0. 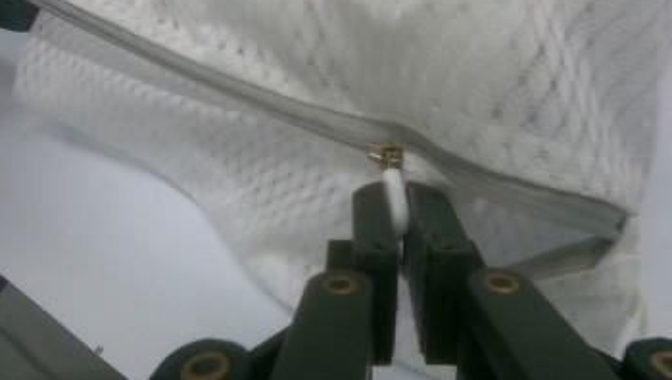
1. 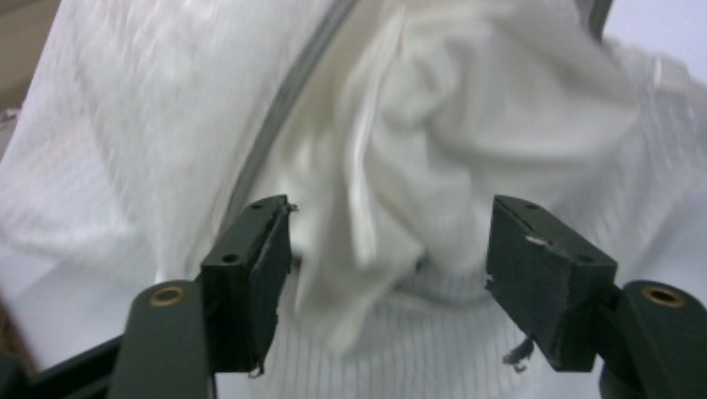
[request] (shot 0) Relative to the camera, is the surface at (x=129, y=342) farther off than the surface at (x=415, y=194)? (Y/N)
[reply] Y
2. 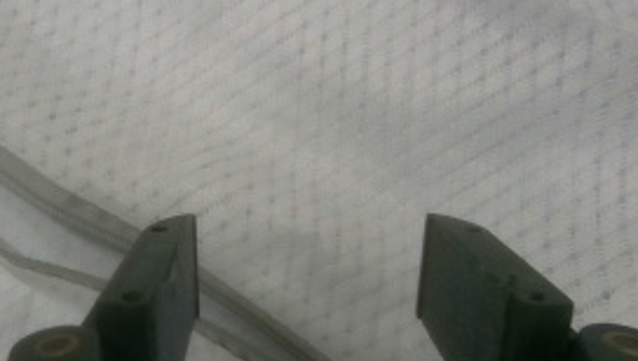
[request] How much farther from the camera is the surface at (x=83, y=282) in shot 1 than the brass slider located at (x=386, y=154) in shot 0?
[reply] 0.135 metres
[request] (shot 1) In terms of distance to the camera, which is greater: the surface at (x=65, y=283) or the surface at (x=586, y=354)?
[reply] The surface at (x=65, y=283)
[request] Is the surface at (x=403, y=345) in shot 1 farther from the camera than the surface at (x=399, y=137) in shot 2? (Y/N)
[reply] Y
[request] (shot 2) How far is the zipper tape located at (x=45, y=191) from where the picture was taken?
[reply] 0.151 metres
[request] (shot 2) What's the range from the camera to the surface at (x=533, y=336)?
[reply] 0.073 metres
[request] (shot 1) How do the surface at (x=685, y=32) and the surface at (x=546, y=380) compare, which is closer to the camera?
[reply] The surface at (x=546, y=380)
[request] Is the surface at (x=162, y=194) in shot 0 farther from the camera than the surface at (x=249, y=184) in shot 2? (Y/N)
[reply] Y
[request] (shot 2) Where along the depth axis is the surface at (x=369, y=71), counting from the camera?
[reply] 0.154 metres
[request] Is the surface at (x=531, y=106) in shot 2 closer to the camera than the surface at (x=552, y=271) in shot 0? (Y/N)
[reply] N
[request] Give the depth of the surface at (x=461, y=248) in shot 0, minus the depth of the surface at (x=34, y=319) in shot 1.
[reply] -0.160 metres
